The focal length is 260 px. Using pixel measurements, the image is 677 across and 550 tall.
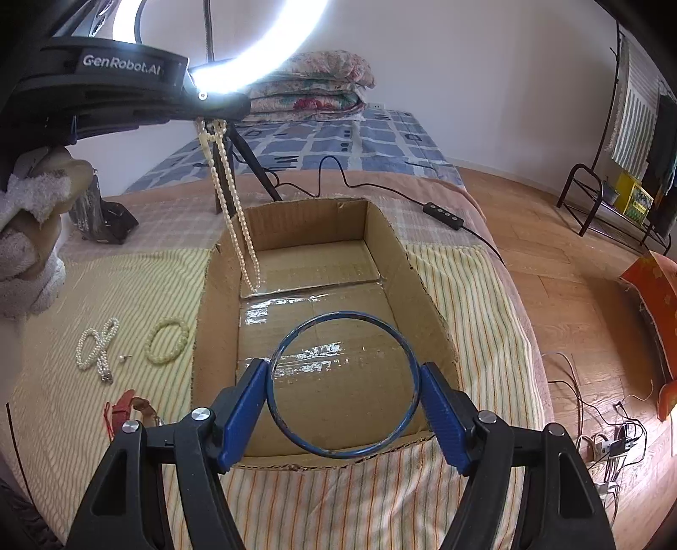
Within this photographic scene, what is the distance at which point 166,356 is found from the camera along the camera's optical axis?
219 mm

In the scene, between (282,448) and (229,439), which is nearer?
(229,439)

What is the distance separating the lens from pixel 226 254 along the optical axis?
25.5 centimetres

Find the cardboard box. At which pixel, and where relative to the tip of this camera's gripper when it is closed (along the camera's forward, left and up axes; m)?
(425, 299), offset (0.071, -0.066, 0.033)

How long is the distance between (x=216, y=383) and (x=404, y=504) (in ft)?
0.575

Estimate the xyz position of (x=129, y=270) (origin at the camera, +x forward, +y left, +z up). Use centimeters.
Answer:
(30.8, 33.4, 3.9)

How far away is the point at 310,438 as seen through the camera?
0.584 ft

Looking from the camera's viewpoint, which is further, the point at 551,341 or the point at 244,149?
the point at 551,341

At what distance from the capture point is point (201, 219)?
0.391 meters

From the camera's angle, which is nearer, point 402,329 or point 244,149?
point 402,329

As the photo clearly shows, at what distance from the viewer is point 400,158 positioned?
603 mm

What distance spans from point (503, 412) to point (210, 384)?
0.253 metres

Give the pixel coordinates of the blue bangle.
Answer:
(344, 383)

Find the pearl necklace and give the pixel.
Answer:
(237,220)

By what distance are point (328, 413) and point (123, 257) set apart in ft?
1.354

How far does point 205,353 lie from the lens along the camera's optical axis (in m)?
0.174

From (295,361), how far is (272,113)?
3.561 ft

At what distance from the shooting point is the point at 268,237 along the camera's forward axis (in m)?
0.311

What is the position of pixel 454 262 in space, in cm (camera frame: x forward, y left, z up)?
(30.8, -14.4, 4.2)

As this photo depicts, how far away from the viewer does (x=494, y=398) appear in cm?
19.9
